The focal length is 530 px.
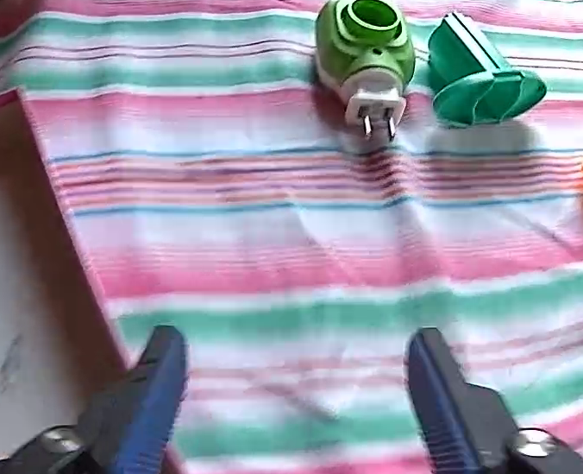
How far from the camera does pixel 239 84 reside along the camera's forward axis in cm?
26.6

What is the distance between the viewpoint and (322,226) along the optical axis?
0.227 metres

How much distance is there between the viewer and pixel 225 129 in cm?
24.9

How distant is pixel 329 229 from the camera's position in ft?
0.743

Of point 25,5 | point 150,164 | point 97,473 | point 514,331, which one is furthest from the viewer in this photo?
point 25,5

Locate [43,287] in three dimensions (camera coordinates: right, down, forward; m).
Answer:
(-0.097, 0.021, 0.192)

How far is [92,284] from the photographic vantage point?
16.6 cm

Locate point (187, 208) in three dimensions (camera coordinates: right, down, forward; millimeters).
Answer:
(-44, -12, 223)

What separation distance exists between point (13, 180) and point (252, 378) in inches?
5.37

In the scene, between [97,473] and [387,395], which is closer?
[97,473]

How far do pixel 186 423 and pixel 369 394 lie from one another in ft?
0.220

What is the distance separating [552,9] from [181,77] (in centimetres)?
28.8

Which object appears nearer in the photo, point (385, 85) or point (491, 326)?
point (491, 326)

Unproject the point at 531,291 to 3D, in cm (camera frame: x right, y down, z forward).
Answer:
(10.8, 2.6, 22.2)

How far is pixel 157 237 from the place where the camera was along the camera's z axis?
8.40 inches

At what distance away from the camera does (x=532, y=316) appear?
0.706 feet

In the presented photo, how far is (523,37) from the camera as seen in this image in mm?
323

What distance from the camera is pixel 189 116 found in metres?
0.251

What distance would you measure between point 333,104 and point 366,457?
0.170 m

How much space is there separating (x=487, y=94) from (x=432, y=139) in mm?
38

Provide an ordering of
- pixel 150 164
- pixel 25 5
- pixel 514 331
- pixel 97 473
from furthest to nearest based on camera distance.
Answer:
pixel 25 5
pixel 150 164
pixel 514 331
pixel 97 473

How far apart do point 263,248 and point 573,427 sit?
0.152 m

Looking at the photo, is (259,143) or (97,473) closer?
(97,473)
